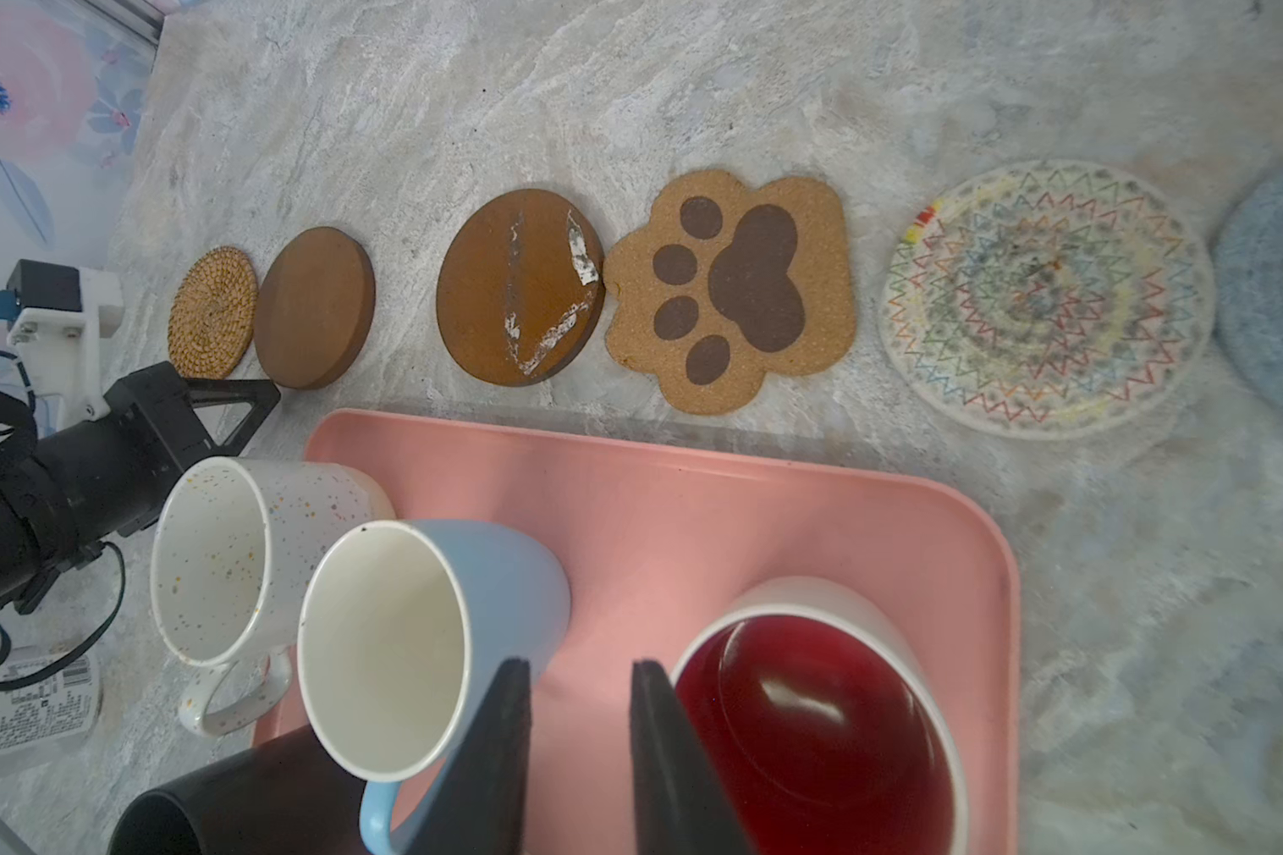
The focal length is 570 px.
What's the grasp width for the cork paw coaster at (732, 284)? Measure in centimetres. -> Roughly 12.0 centimetres.
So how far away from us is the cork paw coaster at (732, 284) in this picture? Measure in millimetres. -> Roughly 286 millimetres.
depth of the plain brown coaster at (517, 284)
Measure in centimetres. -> Roughly 33.7 centimetres.
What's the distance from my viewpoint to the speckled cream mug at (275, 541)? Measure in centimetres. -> Roughly 25.9 centimetres.
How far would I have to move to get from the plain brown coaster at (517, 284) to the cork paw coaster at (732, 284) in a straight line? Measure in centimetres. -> Roughly 12.5 centimetres.
